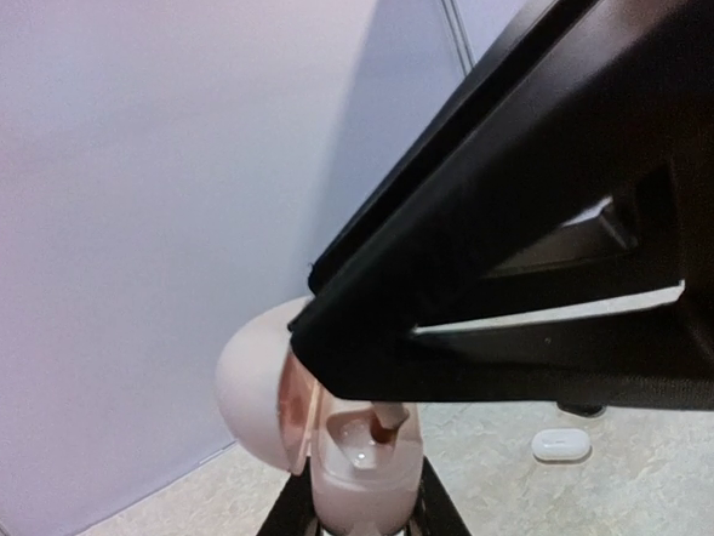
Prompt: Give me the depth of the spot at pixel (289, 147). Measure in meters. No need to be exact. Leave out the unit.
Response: 0.63

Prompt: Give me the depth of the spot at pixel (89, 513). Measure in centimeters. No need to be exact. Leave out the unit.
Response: 46

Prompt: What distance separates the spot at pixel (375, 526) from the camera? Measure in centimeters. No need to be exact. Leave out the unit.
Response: 6

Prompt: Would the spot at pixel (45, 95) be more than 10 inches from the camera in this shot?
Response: Yes.

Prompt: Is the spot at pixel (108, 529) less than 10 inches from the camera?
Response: No.

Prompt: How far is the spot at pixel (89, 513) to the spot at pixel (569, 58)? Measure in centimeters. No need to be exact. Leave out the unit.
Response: 72

